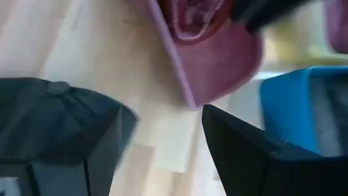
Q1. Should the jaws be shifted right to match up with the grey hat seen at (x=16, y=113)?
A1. no

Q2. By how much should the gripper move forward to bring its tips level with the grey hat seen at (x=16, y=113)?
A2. It's 34 mm.

